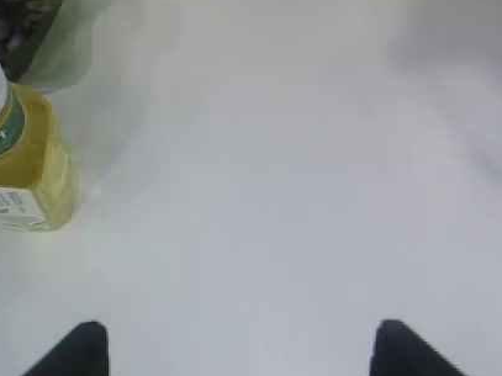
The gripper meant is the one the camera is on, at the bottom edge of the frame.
[INFO] the bottle at pixel [0, 152] lateral offset relative to the gripper (mm; use signs: + is right): -121
[INFO] the bottle at pixel [0, 152] forward offset from the fingertips along the gripper's pointing direction (mm): 198
